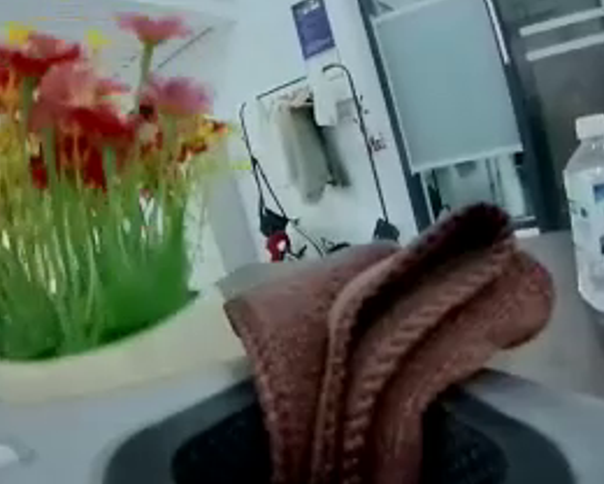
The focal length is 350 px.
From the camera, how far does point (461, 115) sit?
2225 millimetres

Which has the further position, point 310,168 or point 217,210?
point 217,210

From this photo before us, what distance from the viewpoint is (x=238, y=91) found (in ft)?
9.472

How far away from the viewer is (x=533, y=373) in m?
0.272

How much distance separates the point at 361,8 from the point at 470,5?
844 millimetres

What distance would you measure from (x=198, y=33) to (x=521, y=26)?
109.67 inches

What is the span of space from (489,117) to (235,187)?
2263 mm

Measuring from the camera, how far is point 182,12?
7.669 ft

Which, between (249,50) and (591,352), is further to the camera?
(249,50)

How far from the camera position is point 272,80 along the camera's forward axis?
2.636 meters

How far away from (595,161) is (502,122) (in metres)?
2.236

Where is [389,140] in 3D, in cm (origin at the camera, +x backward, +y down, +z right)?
(-244.3, -73.5, 63.6)

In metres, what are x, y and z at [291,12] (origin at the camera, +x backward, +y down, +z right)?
(-2.344, -1.740, -0.121)

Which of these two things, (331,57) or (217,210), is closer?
(331,57)

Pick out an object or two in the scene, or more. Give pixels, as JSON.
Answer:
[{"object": "folded brown cloth", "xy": [379, 357]}, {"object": "pot", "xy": [103, 361]}]

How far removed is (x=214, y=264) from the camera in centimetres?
322.8

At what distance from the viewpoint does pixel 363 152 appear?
2381mm

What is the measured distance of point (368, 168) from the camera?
2.408 m
